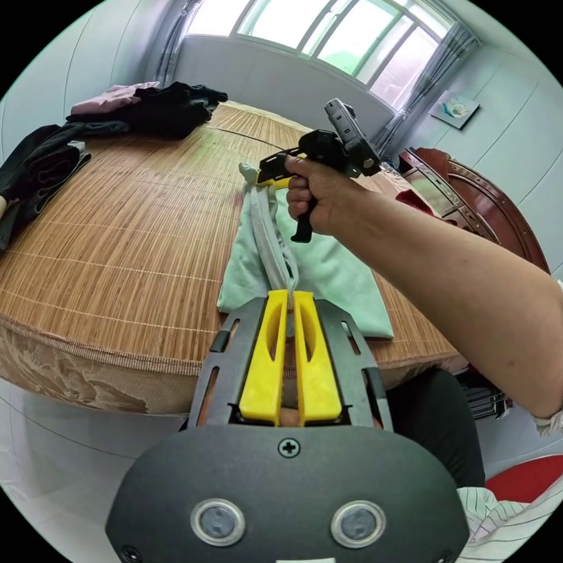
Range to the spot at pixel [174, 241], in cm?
29.8 centimeters.

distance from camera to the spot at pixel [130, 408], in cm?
20.4 centimeters.

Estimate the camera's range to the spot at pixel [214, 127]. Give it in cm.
68.3 centimeters.

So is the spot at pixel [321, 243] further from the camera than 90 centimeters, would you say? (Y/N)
N.

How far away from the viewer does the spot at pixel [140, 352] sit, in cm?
18.6 centimeters.

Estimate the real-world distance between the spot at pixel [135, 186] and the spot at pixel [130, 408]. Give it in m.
0.433 meters.

